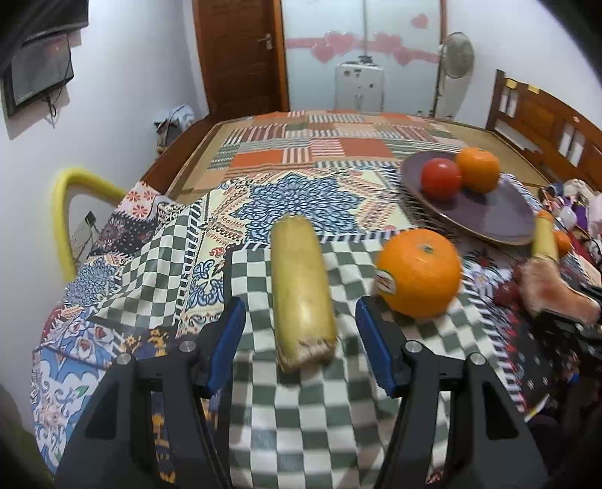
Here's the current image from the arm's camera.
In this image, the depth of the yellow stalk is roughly 0.13 m.
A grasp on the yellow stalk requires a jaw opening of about 0.04 m.
